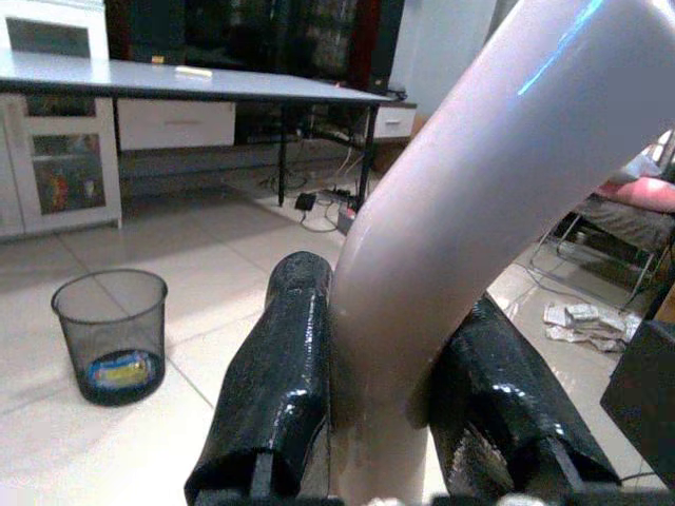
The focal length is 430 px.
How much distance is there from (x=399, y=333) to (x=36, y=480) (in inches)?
38.94

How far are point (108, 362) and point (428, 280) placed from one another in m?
0.995

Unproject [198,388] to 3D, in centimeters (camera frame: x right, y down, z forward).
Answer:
(-32.6, 32.5, 100.8)

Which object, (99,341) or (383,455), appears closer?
(383,455)

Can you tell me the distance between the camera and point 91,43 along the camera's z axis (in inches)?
54.85

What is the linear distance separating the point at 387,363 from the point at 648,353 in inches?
48.47

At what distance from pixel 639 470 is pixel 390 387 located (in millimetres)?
1212

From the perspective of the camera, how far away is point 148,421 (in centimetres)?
91.1

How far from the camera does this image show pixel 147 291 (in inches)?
40.10

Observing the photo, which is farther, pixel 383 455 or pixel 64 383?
pixel 64 383

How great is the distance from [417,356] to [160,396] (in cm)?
104.4

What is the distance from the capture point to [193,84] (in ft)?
3.810

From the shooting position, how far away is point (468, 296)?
0.064 m

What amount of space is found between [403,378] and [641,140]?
0.213 ft

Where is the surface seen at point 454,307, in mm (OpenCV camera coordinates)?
(17, 8, 63)

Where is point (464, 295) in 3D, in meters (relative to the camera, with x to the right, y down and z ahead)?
(0.019, 0.007, 0.063)

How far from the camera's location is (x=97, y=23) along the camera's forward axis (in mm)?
1388

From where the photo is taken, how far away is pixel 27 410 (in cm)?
89.8

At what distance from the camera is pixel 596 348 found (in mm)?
1403

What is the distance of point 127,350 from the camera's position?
35.41 inches

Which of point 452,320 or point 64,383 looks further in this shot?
point 64,383
